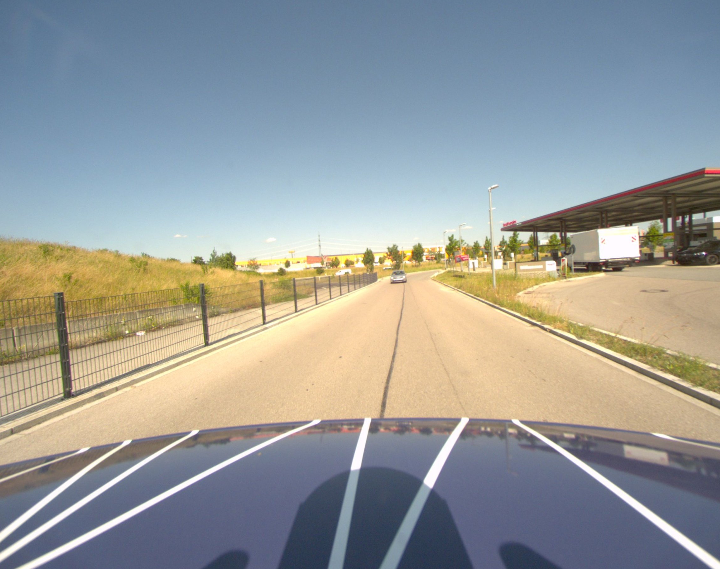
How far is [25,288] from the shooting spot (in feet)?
39.3

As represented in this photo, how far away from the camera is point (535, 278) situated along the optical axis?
16.9m

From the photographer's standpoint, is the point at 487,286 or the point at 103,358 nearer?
the point at 103,358

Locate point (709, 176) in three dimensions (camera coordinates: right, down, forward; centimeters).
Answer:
(2202, -680, 1718)

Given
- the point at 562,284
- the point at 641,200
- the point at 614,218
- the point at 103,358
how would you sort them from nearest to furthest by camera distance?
the point at 103,358
the point at 562,284
the point at 641,200
the point at 614,218

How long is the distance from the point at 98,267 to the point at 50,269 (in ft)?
5.83

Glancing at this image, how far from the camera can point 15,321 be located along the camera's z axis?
990 cm

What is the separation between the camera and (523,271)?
57.7 ft

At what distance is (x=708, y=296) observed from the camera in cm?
965

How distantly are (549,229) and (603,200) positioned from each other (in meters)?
23.9

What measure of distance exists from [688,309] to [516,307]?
15.4 ft

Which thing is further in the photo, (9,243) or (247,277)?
(247,277)

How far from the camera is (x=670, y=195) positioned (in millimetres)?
22017

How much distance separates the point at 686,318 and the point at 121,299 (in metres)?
20.7

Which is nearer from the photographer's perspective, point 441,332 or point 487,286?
point 441,332

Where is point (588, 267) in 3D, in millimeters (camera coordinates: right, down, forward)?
(18741, -1382, 22895)

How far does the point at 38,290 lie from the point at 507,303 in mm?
18731

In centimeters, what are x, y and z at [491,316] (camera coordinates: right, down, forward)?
(433, 105, 933)

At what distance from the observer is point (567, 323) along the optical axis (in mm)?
7801

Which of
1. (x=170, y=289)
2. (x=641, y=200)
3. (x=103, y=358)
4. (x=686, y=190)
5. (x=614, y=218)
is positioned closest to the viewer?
(x=103, y=358)

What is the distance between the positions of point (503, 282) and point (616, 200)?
17597 millimetres

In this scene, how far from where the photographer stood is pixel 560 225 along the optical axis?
43.0 m

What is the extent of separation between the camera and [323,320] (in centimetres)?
1020
